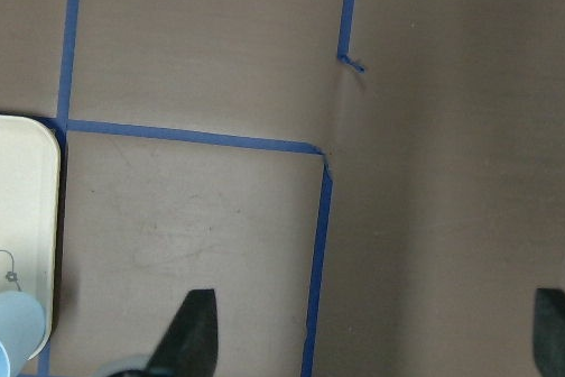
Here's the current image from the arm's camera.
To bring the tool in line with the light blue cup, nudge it left.
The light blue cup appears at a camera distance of 42 cm.
